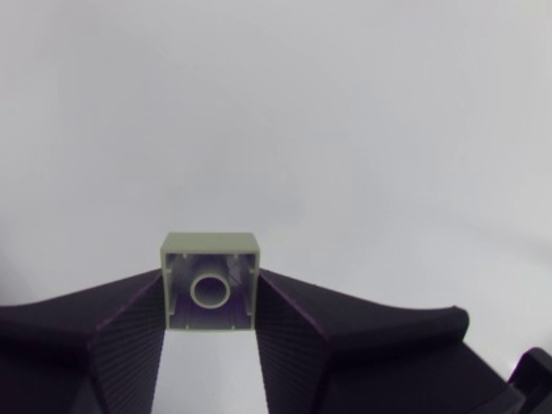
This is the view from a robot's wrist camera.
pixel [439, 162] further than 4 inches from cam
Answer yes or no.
yes
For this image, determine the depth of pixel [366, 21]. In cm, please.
15.0 centimeters
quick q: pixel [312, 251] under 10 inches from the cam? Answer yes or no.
yes
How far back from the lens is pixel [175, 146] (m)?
0.140 meters
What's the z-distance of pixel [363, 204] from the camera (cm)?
16.5 centimeters
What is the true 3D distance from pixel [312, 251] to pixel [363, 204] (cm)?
3.9 centimeters
